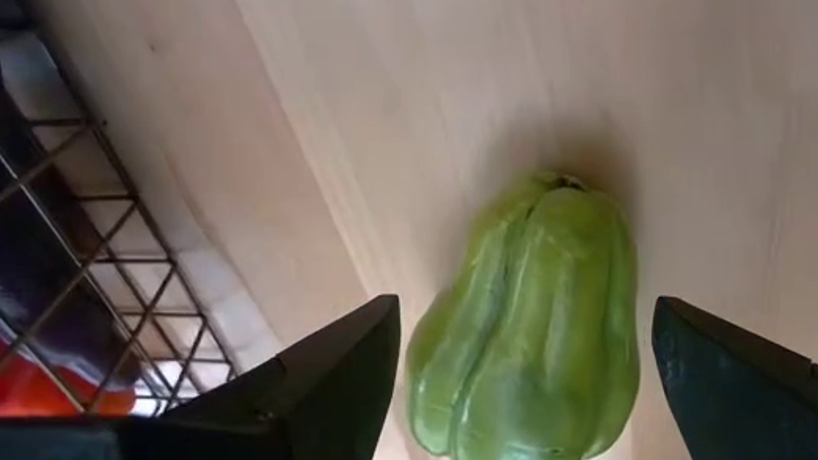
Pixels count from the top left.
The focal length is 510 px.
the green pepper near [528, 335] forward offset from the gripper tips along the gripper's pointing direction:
17 mm
